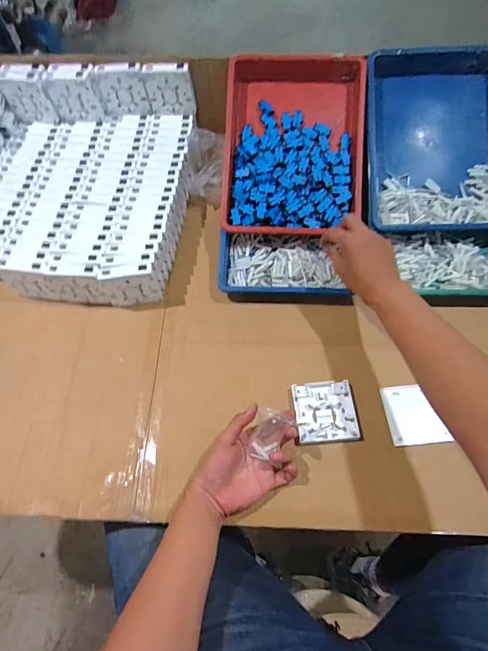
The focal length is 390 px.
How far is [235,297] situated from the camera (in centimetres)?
68.5

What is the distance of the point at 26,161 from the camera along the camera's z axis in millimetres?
747

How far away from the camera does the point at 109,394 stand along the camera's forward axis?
0.620 metres

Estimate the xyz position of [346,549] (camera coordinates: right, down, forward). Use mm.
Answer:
(278, 608, 1063)

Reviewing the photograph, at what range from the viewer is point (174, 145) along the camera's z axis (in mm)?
747

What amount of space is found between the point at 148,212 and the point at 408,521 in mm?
611

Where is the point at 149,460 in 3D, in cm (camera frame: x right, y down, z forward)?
(-13.7, 19.5, 56.6)

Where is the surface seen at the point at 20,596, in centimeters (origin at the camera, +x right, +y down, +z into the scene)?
(-63.0, 76.3, 110.3)

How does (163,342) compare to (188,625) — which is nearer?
(188,625)

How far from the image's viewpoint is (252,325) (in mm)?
645

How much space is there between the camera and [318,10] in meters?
2.172

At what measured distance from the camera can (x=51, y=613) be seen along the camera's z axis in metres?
1.086

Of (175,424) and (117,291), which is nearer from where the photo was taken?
(175,424)

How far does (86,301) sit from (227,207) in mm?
296

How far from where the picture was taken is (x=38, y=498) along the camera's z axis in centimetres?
54.7

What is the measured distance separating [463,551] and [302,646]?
10.68 inches

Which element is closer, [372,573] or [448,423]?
[448,423]

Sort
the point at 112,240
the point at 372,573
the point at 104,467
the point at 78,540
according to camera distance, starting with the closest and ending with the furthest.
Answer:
the point at 104,467 < the point at 112,240 < the point at 372,573 < the point at 78,540

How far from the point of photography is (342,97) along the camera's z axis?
0.702 m

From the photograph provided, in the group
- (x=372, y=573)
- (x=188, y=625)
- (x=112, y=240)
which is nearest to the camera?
(x=188, y=625)

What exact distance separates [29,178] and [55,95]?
176 mm

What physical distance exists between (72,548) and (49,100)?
1.168m

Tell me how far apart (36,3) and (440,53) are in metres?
2.370
